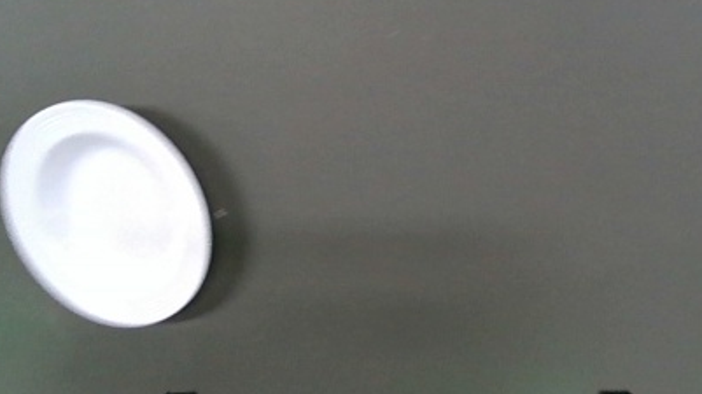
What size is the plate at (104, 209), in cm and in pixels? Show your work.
Actual span ≈ 22.2 cm
Edges: (20, 128), (191, 299)
Span in the image = √((191 − 20)² + (299 − 128)²) = 242 px
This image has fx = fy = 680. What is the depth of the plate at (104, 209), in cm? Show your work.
Distance from the camera = focal length × actual span / span in the image = 680 × 22.2 / 242 = 62.4 cm
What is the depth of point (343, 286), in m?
0.615
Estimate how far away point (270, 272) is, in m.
0.632
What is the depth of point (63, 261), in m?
0.663
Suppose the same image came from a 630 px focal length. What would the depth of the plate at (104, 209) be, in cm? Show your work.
Distance from the camera = focal length × actual span / span in the image = 630 × 22.2 / 242 = 57.8 cm
